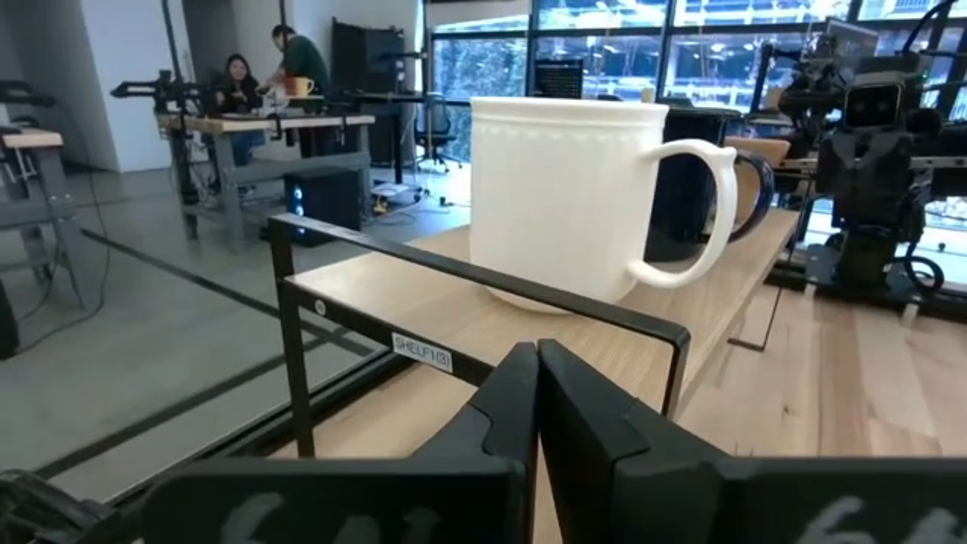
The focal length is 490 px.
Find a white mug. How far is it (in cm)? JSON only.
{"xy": [568, 153], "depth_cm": 19.0}
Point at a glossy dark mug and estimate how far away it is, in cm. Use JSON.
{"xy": [686, 188], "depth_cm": 28.3}
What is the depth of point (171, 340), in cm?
198.1
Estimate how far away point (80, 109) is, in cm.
375.6
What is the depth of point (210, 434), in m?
1.480
